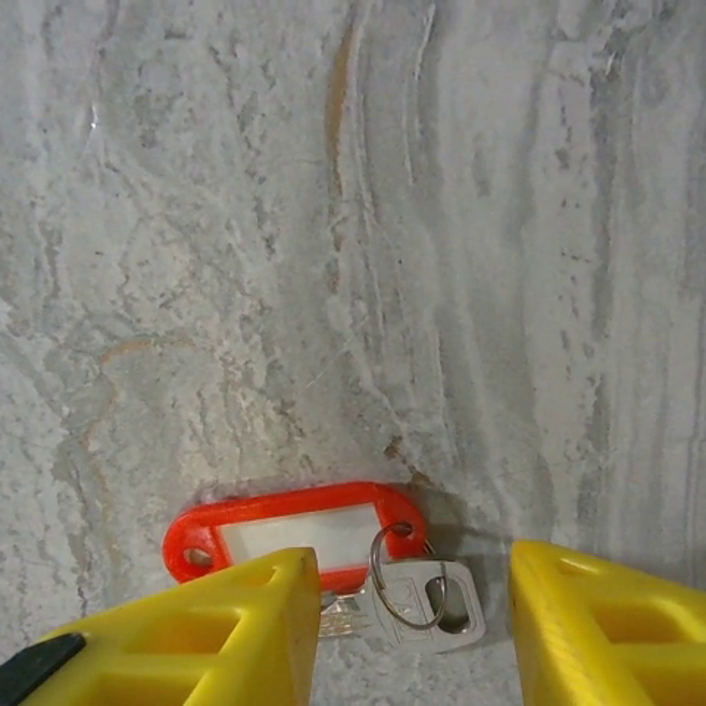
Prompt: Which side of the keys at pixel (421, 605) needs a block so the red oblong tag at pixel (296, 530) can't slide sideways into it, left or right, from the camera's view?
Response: Left

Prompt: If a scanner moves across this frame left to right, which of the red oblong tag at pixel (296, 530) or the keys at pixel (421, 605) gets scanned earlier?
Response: The red oblong tag

